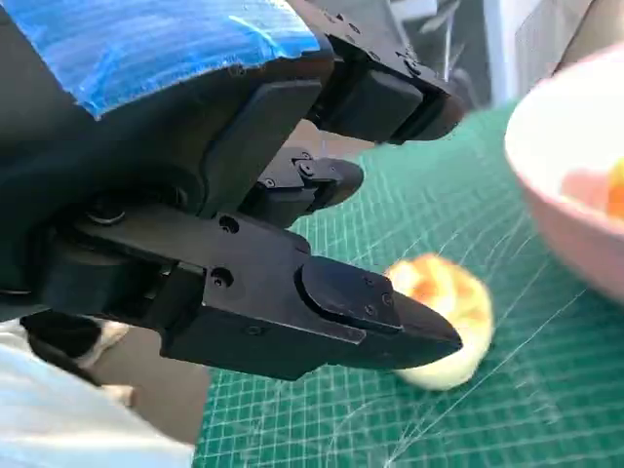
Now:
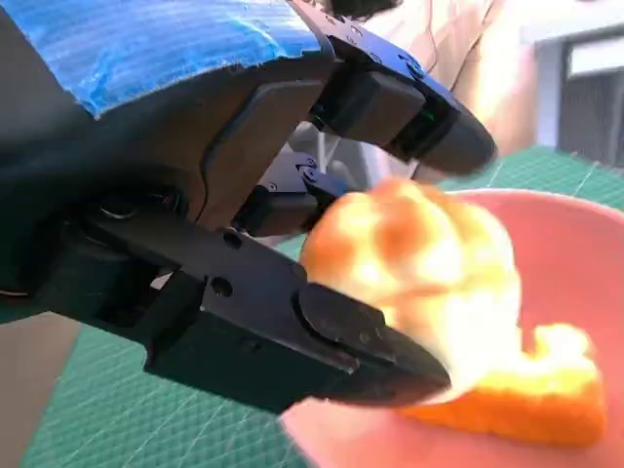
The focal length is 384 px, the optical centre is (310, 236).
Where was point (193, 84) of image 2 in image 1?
on the gripper
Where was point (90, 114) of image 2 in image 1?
on the gripper
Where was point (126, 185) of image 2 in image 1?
on the gripper
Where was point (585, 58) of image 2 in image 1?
out of view
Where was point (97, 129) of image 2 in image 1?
on the gripper
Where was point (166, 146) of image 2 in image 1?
on the gripper
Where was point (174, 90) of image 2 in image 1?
on the gripper
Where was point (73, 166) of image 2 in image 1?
on the gripper
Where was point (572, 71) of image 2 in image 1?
out of view
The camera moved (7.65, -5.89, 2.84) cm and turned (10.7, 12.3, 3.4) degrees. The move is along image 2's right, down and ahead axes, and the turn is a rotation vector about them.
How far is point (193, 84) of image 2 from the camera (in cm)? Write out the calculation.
Same point in image 1: it moves with the camera, so can't triangulate
Depth by eye ≈ 5.6 cm
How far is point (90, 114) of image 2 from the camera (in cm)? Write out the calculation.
Same point in image 1: it moves with the camera, so can't triangulate
Depth by eye ≈ 5.1 cm
